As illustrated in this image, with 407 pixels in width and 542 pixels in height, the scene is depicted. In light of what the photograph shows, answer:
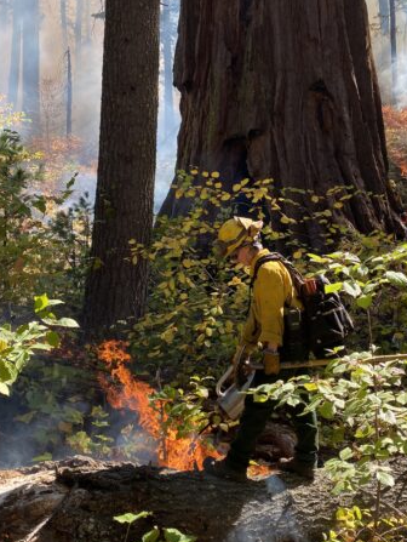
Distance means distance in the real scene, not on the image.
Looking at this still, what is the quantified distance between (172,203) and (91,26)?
6160 cm

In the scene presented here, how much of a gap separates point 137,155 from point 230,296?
5.79 ft

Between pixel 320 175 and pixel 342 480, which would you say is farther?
pixel 320 175

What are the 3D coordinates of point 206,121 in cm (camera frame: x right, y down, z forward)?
(4, -214, 806)

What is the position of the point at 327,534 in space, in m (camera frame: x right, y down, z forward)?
(0.60, 1.26, 2.85)

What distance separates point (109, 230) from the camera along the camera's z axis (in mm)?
5953

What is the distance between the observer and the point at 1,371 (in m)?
1.75

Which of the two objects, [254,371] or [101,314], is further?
[101,314]

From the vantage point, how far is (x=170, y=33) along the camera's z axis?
45374 mm

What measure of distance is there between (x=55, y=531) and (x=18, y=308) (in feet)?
12.6

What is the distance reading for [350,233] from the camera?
21.1ft

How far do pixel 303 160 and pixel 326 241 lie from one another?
169 centimetres

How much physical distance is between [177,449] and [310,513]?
4.20ft

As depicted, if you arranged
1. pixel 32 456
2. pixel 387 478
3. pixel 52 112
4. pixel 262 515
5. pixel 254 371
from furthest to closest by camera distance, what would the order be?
pixel 52 112 → pixel 32 456 → pixel 254 371 → pixel 262 515 → pixel 387 478

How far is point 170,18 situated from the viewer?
45.4 m

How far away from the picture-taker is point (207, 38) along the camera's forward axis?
8.13 m

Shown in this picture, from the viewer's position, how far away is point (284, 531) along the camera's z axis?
2880 millimetres

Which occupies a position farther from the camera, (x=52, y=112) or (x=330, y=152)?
(x=52, y=112)

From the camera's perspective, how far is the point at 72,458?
314cm

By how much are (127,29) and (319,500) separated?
191 inches

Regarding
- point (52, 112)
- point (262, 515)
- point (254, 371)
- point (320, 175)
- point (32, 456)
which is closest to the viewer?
point (262, 515)

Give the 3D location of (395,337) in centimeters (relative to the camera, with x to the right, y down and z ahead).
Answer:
(171, 59, 507)

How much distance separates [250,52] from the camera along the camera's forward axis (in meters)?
7.71
